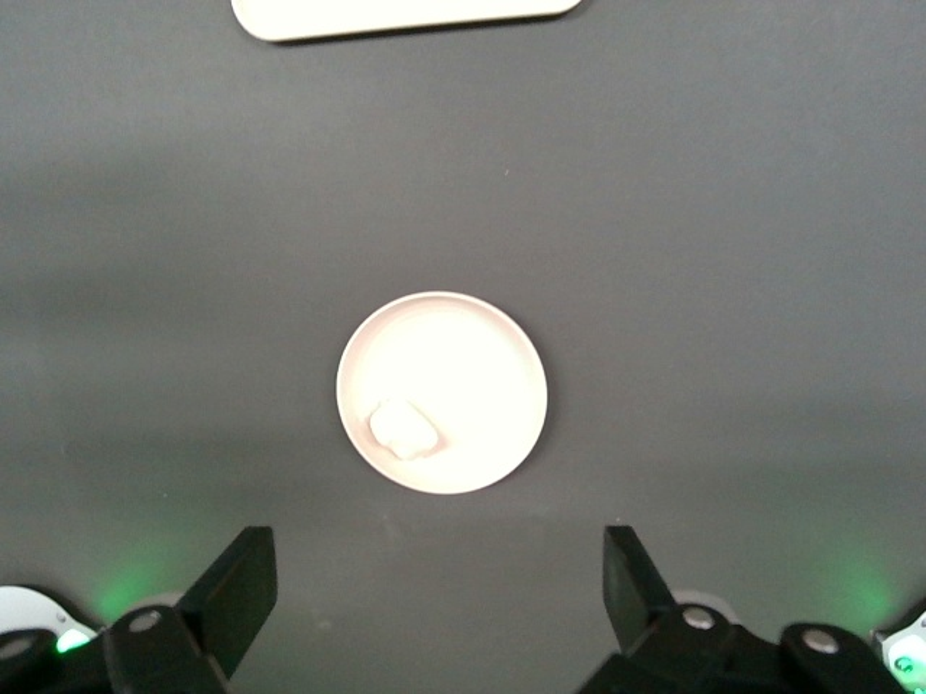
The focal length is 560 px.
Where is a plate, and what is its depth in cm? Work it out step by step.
Position in the image: (442, 379)
Edge pixels: (337, 393), (546, 393)
Size in pixels = 546 - 337 = 209 px
Actual size: about 19.5 cm
Distance from the camera = focal length * actual size / size in pixels = 560 * 19.5 / 209 = 52.2 cm
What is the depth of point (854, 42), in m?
0.447
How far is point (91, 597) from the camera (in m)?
0.633
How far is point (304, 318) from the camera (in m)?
0.536
